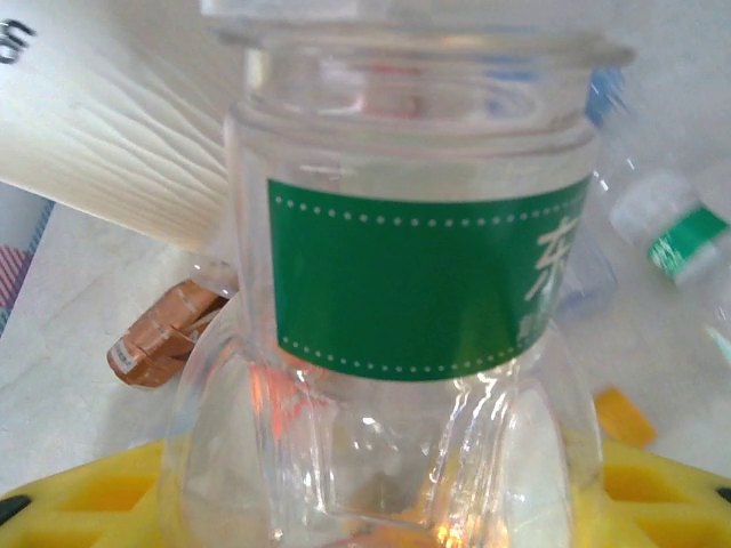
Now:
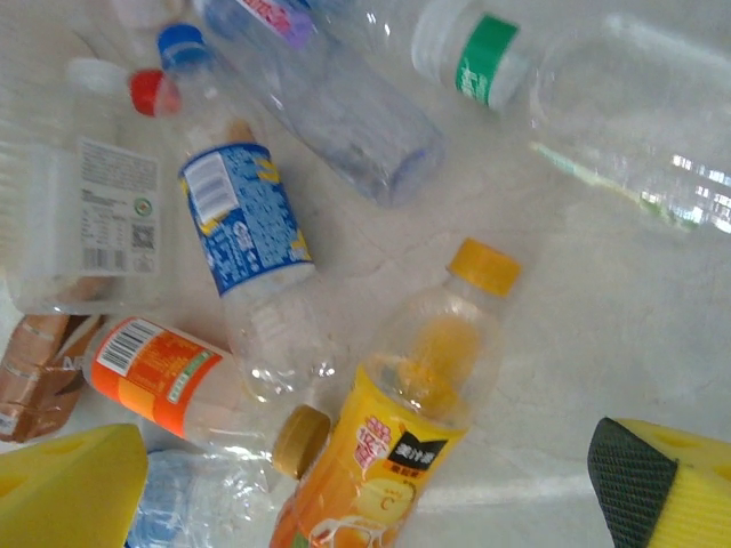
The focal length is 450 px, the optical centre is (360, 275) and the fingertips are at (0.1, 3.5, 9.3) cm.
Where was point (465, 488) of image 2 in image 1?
out of view
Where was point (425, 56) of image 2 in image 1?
[627, 218]
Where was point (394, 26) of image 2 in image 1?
[611, 185]
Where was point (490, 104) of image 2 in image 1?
[677, 279]
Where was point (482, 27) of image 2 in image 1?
[695, 214]
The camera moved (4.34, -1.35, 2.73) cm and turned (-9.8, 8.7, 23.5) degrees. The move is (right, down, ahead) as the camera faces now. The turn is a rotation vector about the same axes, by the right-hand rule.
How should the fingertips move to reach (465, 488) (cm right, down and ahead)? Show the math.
Same point in image 1: out of view, so can't triangulate
Estimated depth ≈ 25.0 cm
Right of the camera = (x − centre x) × depth / focal length = (465 − 360) × 25.0 / 450 = 5.8 cm
Down from the camera = (y − centre y) × depth / focal length = (488 − 275) × 25.0 / 450 = 11.8 cm
From the fingertips = (right, down, depth) − fingertips = (5.8, 11.8, 25.0) − (0.1, 3.5, 9.3) = (5.7, 8.3, 15.7) cm
Would the fingertips close on that exact spot? no
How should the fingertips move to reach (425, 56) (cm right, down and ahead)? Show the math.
Same point in image 1: (627, 218)
Lens distortion: small
Corrected for the turn = (627, 218) rotated by (9.8, -8.7, -23.5) degrees = (497, 58)
Disparity in x = 497 − 425 = 72 px
Pixels from centre = 497 − 360 = 137 px
Depth = (focal length × move right − pixels from centre × move ahead) / disparity = (450 × 4.34 − 137 × 2.73) / 72 = (1953 − 374.01) / 72 = 1578.99 / 72 = 21.9 cm
Right of the camera = (x − centre x) × depth / focal length = (425 − 360) × 21.9 / 450 = 3.2 cm
Down from the camera = (y − centre y) × depth / focal length = (56 − 275) × 21.9 / 450 = -10.7 cm
From the fingertips = (right, down, depth) − fingertips = (3.2, -10.7, 21.9) − (0.1, 3.5, 9.3) = (3.1, -14.2, 12.6) cm
Would the fingertips close on that exact spot? no
